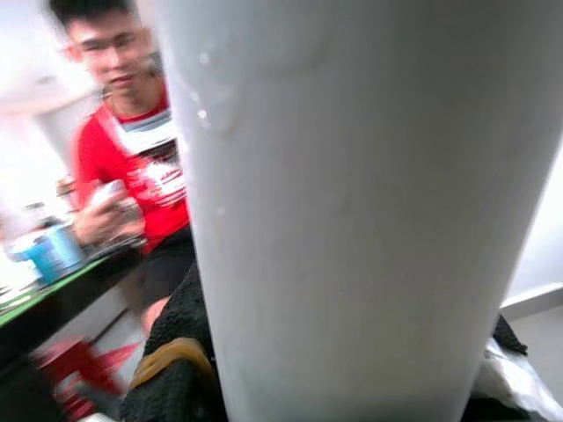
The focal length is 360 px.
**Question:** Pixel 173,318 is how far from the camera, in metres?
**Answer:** 0.068 metres

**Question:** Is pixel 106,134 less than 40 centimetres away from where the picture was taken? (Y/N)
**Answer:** N

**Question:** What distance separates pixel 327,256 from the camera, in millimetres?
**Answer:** 47 millimetres

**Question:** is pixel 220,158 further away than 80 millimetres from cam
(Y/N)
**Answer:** N

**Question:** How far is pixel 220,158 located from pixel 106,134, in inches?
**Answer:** 40.8 inches

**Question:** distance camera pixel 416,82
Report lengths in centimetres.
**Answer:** 3.9 centimetres

